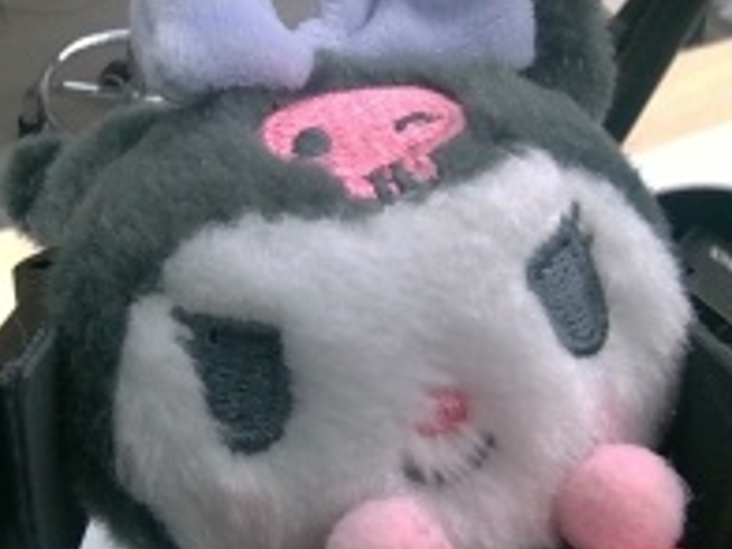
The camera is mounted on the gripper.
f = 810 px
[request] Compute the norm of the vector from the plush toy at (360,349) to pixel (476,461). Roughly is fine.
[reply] 15 millimeters
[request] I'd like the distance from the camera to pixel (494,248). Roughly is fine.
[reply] 77 millimeters
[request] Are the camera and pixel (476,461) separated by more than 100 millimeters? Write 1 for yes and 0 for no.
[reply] 0
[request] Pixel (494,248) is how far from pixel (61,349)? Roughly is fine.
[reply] 46 millimeters
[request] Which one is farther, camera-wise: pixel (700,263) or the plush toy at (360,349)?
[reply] Pixel (700,263)
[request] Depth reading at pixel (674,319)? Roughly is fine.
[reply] 88 millimeters
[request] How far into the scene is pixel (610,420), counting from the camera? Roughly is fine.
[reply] 84 millimeters
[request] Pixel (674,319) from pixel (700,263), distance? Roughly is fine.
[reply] 256 millimeters
